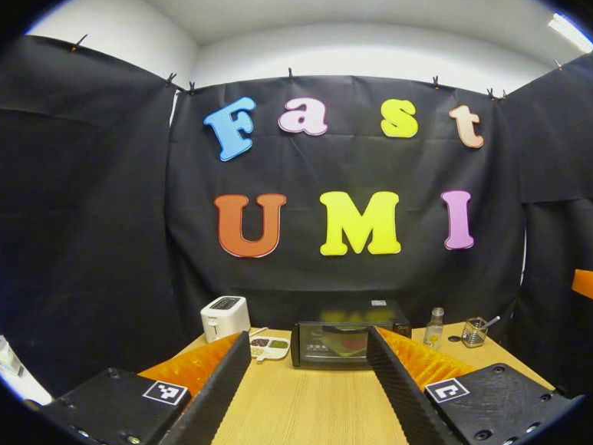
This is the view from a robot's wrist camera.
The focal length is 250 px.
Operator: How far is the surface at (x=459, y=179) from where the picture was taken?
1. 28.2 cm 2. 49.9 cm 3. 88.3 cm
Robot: 3.
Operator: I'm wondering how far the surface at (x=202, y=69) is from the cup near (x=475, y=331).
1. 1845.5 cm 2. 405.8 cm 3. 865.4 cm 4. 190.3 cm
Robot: 4.
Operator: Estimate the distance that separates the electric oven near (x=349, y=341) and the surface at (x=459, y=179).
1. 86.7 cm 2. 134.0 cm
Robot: 1.
